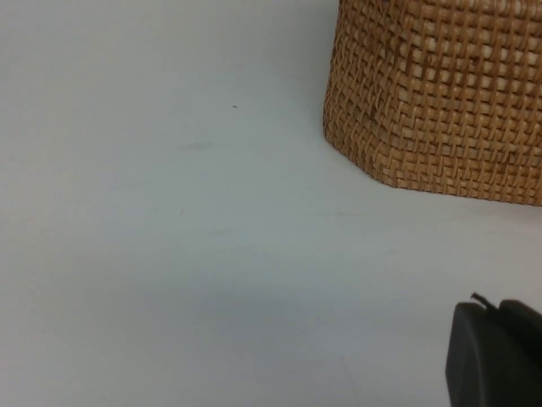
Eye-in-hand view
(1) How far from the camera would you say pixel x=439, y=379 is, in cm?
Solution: 21.3 cm
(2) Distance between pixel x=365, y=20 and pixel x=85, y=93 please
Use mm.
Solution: 191 mm
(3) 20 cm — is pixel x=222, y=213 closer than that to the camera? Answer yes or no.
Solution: No
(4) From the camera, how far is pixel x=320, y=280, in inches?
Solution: 9.7 in
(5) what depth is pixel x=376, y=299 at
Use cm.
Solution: 24.0 cm
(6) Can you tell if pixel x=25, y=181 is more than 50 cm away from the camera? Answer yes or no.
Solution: No
